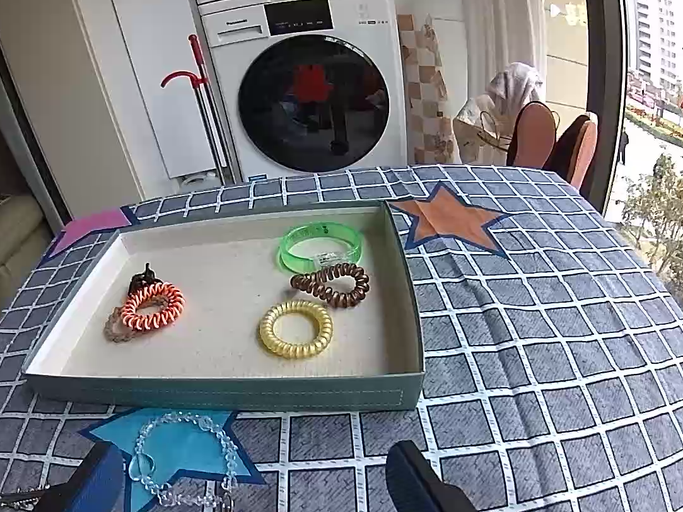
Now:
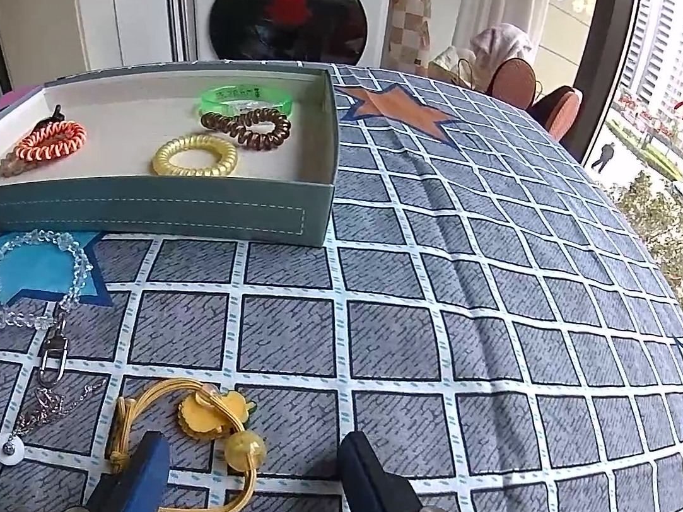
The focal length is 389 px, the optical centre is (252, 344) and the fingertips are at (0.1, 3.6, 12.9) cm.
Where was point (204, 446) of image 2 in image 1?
out of view
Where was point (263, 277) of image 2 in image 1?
[377, 448]
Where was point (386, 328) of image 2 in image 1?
[468, 475]
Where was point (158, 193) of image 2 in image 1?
[284, 387]
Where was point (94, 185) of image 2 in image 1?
[230, 384]
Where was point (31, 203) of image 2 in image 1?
[165, 392]
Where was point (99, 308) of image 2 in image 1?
[255, 486]
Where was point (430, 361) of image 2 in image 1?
[500, 493]
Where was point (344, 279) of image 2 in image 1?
[435, 438]
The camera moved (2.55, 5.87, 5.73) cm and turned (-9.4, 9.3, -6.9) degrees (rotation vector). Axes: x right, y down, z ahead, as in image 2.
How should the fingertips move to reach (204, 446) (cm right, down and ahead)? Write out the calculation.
Match in image 1: out of view, so can't triangulate
Depth by eye ~ 12.7 cm
Right of the camera ~ -1.6 cm
Down from the camera ~ 3.5 cm
Offset = (right, down, depth) - fingertips = (-1.6, 3.5, 12.7) - (0.1, 3.6, 12.9) = (-1.7, -0.1, -0.2) cm
Between the fingers? yes
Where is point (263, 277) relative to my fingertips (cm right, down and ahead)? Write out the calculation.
Match in image 1: (377, 448)
Lens distortion: too large to triangulate
Depth by eye ~ 16.7 cm
Right of the camera = (x - centre x) * depth / focal length = (263 - 252) * 16.7 / 389 = 0.5 cm
Down from the camera = (y - centre y) * depth / focal length = (277 - 344) * 16.7 / 389 = -2.9 cm
Offset = (right, down, depth) - fingertips = (0.5, -2.9, 16.7) - (0.1, 3.6, 12.9) = (0.4, -6.5, 3.8) cm
Between the fingers? no
